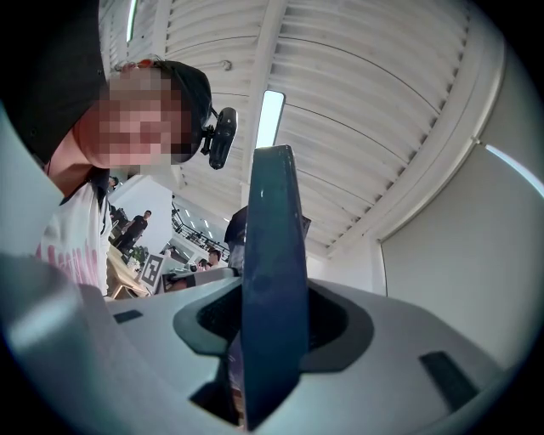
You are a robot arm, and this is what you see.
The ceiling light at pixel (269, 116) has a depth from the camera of 3 ft.
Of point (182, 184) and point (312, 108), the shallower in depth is point (312, 108).
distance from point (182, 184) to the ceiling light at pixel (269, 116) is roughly 9 ft
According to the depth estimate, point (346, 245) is 6 ft from the camera.
